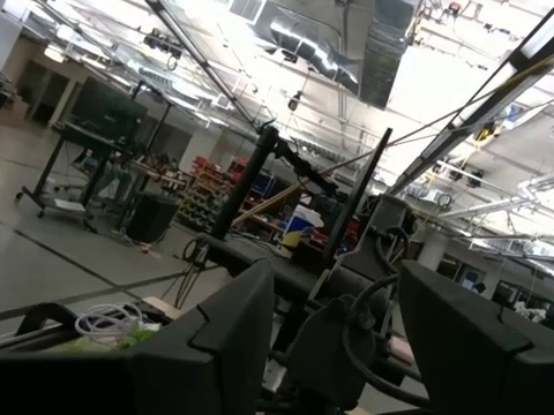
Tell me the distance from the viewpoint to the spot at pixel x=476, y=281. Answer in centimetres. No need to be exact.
Roughly 409 centimetres.

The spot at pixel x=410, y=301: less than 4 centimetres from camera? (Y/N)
N.

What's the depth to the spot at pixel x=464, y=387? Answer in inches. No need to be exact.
Roughly 3 inches.

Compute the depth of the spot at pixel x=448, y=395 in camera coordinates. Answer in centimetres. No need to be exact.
Roughly 7 centimetres.

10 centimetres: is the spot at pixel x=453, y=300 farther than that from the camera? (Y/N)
N.

